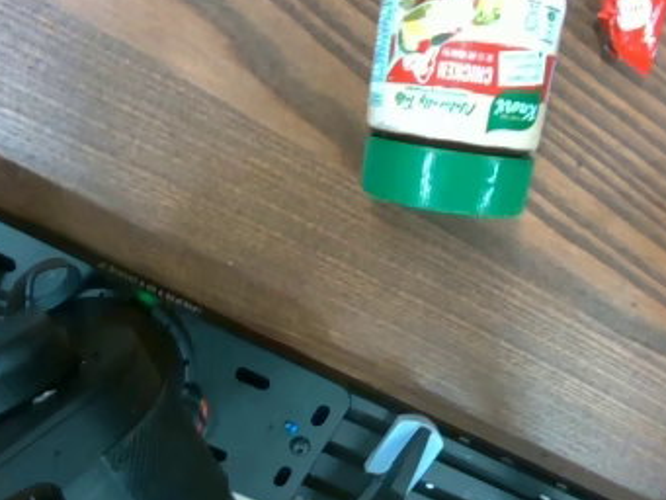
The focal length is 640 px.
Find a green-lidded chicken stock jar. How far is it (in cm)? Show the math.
Pixel: (471, 16)
Edge pixels: (371, 72), (547, 97)
Span in the image = √((547 − 371)² + (97 − 72)²) = 178 px
Actual span ≈ 6.3 cm
Distance from the camera = focal length × actual span / span in the image = 640 × 6.3 / 178 = 22.7 cm
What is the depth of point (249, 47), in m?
0.26
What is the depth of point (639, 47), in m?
0.27
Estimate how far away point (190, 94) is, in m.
0.26
